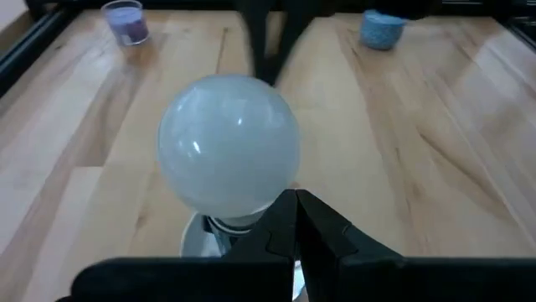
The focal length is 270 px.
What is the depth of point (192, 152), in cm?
9.2
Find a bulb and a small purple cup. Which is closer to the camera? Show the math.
Bulb: pixel (230, 143), depth ~ 9.5 cm
Small purple cup: pixel (126, 21), depth ~ 36.4 cm
Depths: 9.5 < 36.4
Closer: bulb
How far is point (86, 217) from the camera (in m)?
0.22
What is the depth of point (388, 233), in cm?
22.0
